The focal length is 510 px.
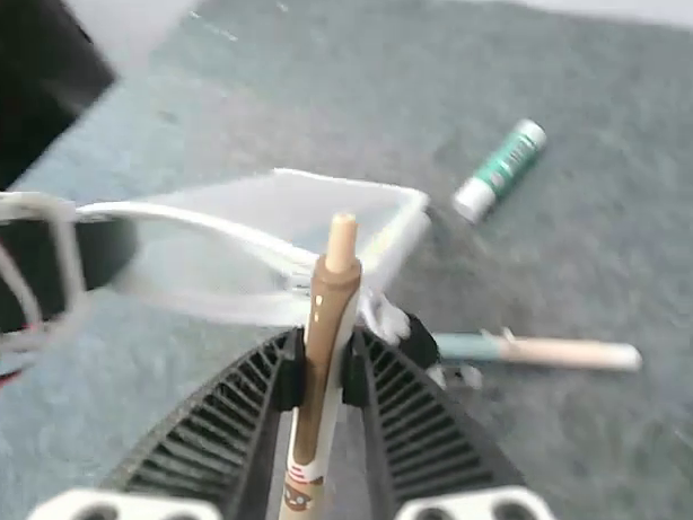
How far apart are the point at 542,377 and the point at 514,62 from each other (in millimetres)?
308

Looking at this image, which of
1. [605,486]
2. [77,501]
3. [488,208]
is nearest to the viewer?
[77,501]

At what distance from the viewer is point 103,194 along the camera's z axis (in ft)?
1.796

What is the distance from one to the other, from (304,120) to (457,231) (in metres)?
0.222

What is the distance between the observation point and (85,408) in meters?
0.387

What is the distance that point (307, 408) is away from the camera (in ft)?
0.426

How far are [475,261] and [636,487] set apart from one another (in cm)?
16.5

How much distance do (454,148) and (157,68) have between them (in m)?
0.432

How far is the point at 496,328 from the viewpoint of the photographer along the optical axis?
0.323 meters

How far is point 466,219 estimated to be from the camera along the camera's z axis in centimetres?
38.3

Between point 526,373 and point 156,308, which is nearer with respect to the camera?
point 526,373

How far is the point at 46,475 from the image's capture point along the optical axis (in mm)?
368

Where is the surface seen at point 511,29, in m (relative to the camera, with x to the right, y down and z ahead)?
(0.161, -0.224, 0.495)

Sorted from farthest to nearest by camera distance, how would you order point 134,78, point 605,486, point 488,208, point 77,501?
point 134,78 → point 488,208 → point 605,486 → point 77,501

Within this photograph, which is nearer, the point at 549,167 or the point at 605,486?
the point at 605,486

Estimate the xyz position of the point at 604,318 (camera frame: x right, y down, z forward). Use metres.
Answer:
(0.157, 0.036, 0.308)

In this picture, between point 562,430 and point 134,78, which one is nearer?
point 562,430

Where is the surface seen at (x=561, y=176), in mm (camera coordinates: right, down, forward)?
(162, -63, 381)

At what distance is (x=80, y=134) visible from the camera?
0.627 meters

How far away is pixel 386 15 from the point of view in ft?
1.874

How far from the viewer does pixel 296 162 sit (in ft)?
1.601

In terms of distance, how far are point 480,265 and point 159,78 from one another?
0.494 meters

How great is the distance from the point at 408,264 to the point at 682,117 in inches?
9.33
